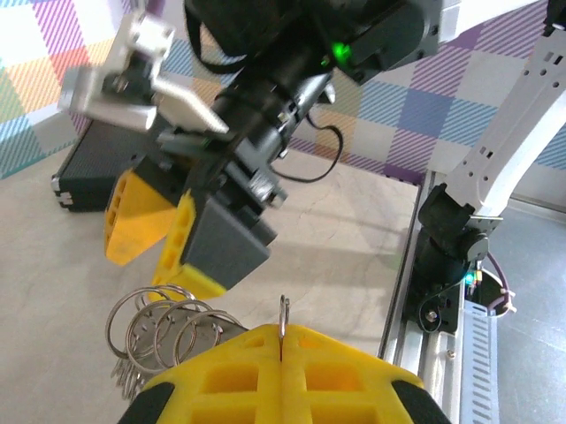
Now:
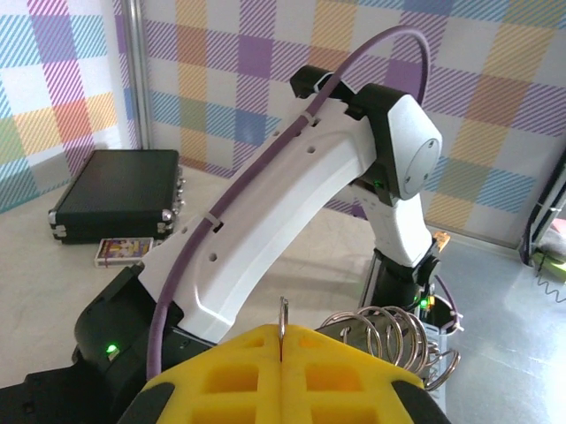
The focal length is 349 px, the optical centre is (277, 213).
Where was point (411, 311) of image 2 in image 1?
[455, 287]
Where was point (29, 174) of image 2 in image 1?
[31, 134]
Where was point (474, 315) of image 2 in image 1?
[528, 293]
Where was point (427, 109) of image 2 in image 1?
[482, 50]
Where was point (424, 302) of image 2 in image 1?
[469, 277]
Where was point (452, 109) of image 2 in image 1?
[514, 48]
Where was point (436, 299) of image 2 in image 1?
[484, 274]
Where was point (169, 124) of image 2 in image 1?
[180, 74]
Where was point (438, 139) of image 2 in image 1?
moved
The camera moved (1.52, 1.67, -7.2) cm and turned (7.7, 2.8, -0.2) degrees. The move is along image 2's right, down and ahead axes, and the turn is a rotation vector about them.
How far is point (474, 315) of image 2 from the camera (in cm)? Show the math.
In image 1: (528, 293)
Lens distortion: small
Corrected for the turn = (528, 293) rotated by (-7.7, -2.8, 0.2) degrees = (512, 341)
Disparity in x = 512 - 474 = 38 px
Pixels from centre = 512 - 277 = 235 px
Depth = (focal length * move right - pixels from centre * move ahead) / disparity = (349 * 1.52 - 235 * (-7.2)) / 38 = (530.48 - (-1692)) / 38 = 2222.48 / 38 = 58.5 cm
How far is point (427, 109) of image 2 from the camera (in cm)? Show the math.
In image 1: (482, 50)
Lens distortion: small
Corrected for the turn = (482, 50) rotated by (-7.7, -2.8, 0.2) degrees = (451, 108)
Disparity in x = 451 - 427 = 24 px
Pixels from centre = 451 - 277 = 174 px
Depth = (focal length * move right - pixels from centre * move ahead) / disparity = (349 * 1.52 - 174 * (-7.2)) / 24 = (530.48 - (-1252.8)) / 24 = 1783.28 / 24 = 74.3 cm
